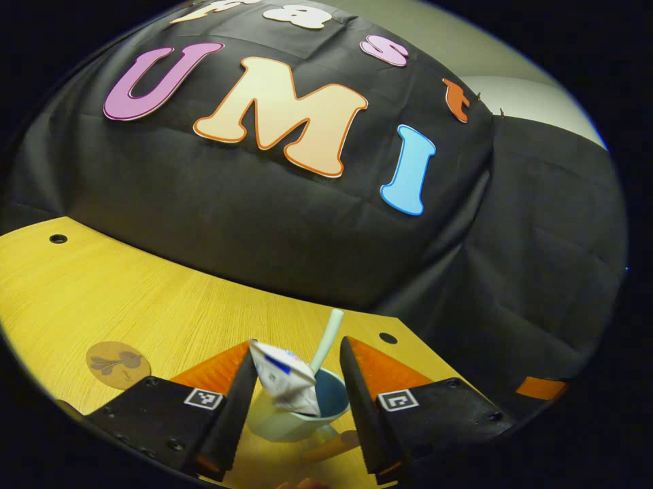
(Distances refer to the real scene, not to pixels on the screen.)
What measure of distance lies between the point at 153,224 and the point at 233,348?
0.44 metres

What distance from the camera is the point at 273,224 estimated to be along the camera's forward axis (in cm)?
47.0

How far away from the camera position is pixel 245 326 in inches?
12.97

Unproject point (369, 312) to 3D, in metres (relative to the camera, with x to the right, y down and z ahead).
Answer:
(0.145, 0.251, 0.669)

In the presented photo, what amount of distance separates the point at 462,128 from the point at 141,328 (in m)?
1.06

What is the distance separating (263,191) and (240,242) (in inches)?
5.48

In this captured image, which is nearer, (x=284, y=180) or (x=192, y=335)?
(x=192, y=335)

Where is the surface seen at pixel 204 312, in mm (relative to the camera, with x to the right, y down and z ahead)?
(-205, 131, 311)

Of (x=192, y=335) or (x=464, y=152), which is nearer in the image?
(x=192, y=335)

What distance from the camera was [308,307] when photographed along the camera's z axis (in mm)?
517

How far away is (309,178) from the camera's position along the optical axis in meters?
0.46

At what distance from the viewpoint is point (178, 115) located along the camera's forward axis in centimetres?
30.9

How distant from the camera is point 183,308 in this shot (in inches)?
11.45

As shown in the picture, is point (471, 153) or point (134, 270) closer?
point (134, 270)

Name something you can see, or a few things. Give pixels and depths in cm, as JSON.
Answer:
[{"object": "yellow wood bench", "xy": [141, 306], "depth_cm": 23.1}]

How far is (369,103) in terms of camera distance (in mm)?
444

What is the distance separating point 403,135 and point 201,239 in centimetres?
59.8

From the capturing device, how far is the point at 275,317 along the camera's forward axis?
40.4 centimetres
